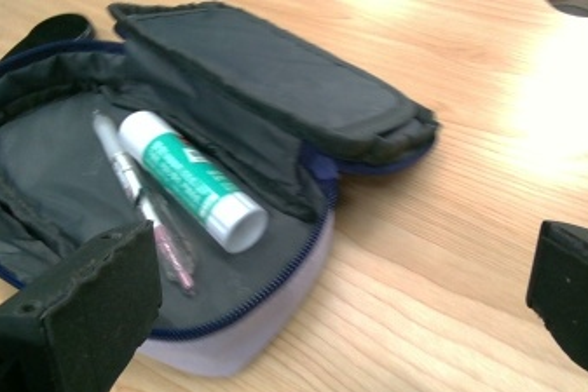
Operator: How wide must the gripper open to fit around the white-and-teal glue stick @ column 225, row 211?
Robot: 2.2cm
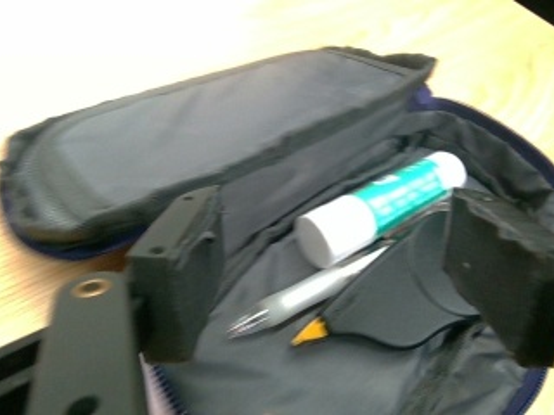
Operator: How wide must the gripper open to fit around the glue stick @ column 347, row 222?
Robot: 2.2cm
